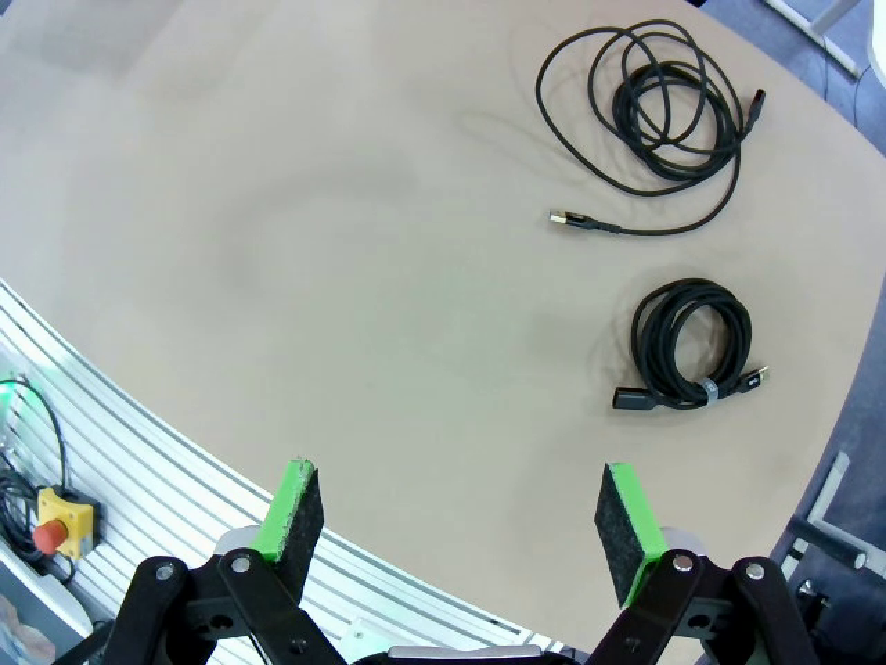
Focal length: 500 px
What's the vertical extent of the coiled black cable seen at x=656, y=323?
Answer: 0.025 m
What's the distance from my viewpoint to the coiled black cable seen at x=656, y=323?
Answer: 0.365 m
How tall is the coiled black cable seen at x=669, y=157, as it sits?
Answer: 0.072 m
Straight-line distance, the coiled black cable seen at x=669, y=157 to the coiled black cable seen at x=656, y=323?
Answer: 0.147 m
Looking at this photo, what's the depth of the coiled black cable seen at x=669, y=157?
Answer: 0.380 m
